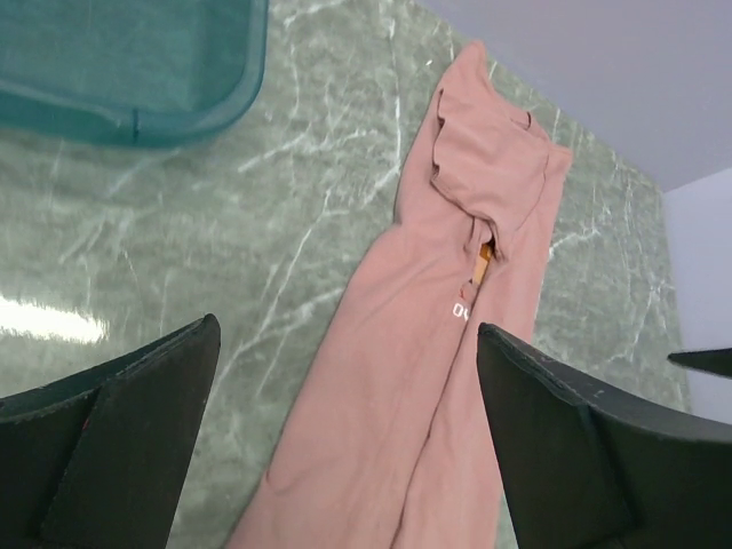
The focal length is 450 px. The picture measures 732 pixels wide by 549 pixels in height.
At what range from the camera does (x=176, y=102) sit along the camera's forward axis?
357mm

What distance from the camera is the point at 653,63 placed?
0.63 meters

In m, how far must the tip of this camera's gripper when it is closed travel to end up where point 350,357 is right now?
0.24

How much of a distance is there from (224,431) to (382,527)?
6.24 inches

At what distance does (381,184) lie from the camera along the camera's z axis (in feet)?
1.51

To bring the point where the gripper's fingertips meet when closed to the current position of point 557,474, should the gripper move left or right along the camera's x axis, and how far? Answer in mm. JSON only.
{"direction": "right", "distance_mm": 44}

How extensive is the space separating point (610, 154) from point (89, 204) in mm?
803

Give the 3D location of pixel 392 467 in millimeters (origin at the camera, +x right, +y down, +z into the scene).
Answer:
(25, 165, 388)

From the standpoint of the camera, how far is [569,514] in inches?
3.22

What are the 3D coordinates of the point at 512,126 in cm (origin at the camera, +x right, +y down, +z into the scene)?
(20.2, -20.5, 60.6)

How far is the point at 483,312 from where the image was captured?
487mm

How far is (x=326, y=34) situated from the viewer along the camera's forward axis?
0.47 metres

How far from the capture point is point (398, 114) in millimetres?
501

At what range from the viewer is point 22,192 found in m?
0.28

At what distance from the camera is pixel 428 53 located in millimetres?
560

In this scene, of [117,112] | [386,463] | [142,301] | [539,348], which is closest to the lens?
[117,112]

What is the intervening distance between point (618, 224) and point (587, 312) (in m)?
0.21

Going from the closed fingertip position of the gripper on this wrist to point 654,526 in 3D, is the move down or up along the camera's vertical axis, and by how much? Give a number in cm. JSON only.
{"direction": "down", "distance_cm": 1.7}

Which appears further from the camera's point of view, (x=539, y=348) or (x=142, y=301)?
(x=539, y=348)

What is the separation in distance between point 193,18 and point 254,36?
0.365 ft

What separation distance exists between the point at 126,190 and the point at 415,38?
406 mm

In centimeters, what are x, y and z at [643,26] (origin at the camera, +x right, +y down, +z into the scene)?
(36.5, -32.8, 57.9)

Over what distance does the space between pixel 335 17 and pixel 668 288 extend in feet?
2.35

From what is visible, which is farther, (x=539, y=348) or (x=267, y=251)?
(x=539, y=348)

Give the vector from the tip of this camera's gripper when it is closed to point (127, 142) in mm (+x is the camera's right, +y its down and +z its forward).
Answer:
(-132, -96, 109)

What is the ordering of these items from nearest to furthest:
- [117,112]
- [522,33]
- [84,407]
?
[84,407]
[117,112]
[522,33]

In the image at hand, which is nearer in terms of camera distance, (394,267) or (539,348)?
(394,267)
